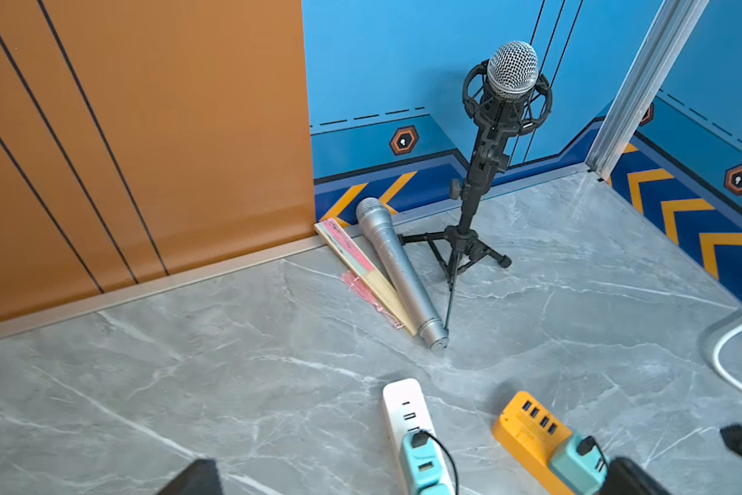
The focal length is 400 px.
the teal adapter at pixel (579, 461) sideways correction = Right by 14.5 cm.
the teal adapter at pixel (579, 461) along-axis offset from the gripper tips = 17.3 cm.
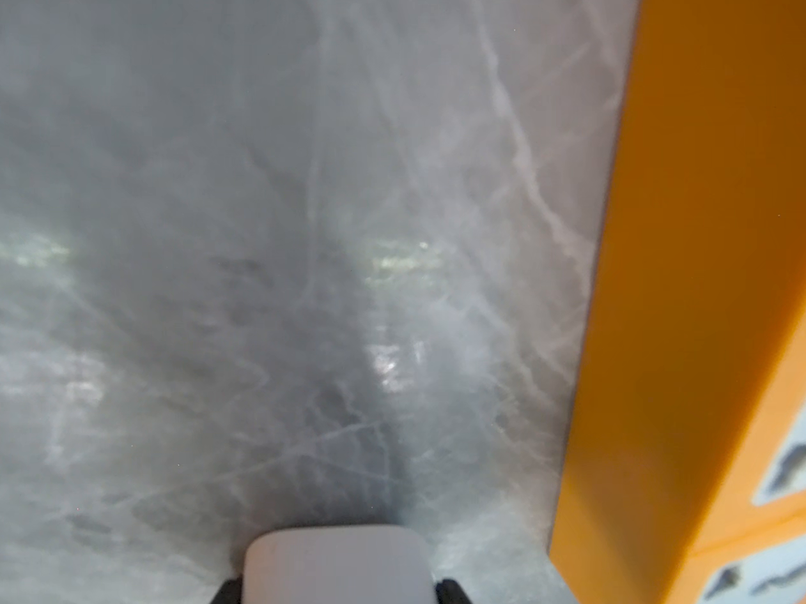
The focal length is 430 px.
the orange power strip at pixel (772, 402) sideways correction = Right by 5.5 cm.
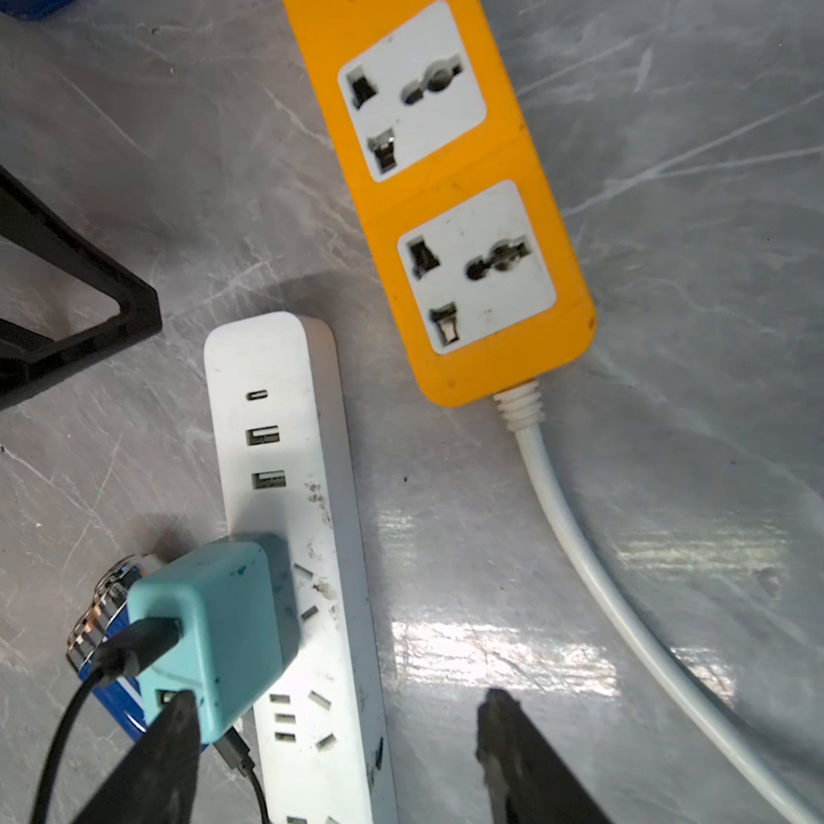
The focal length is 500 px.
the teal adapter sideways correction = Left by 3.3 cm.
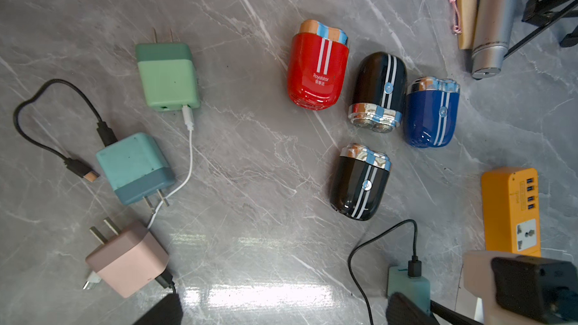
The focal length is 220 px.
the connector at pixel (76, 165) sideways correction = Left by 17.7 cm.
